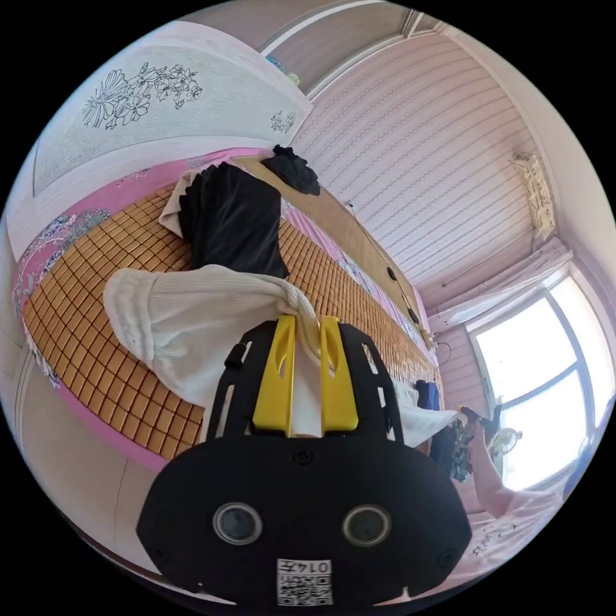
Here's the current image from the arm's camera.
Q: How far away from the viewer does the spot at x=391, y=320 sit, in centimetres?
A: 112cm.
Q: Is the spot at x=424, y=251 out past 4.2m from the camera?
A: No.
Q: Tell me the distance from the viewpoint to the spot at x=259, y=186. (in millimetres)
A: 442mm.
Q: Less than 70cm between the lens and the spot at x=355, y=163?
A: No.
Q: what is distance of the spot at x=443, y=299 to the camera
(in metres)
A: 2.27m.
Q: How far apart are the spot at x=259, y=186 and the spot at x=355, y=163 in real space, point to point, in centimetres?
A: 158cm.
